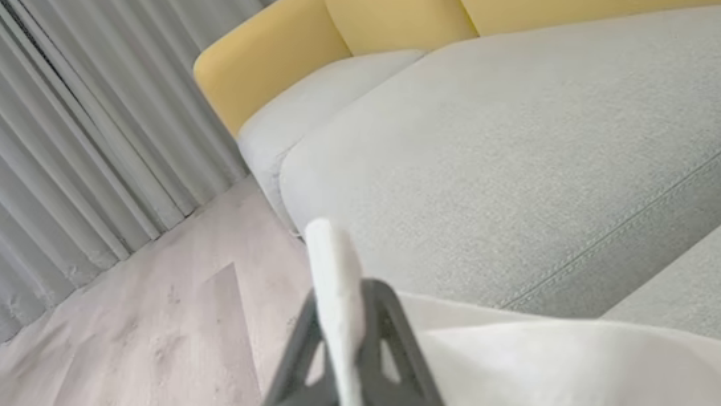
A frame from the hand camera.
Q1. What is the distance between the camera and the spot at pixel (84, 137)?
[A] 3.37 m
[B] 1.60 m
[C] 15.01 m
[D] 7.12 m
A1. A

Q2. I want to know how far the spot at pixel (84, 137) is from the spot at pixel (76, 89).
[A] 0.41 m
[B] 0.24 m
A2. B

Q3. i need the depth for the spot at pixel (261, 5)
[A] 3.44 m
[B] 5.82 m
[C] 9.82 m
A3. A

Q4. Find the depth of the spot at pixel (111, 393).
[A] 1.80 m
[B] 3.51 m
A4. A

